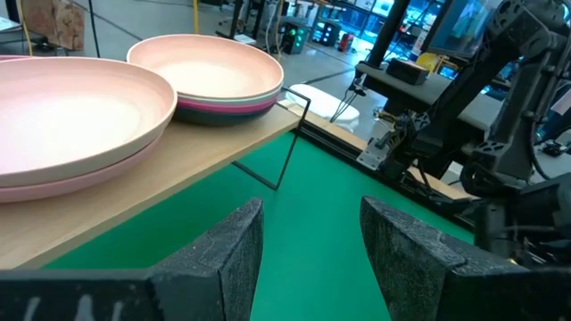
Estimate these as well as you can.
real distance pixel 86,120 to pixel 285,216 (mm)	310
closer to viewer pixel 187,251 vs pixel 170,147	pixel 187,251
pixel 285,216 behind pixel 102,227 (depth) (mm)	283
spatial distance pixel 170,147 to pixel 384,214 (mm)	251
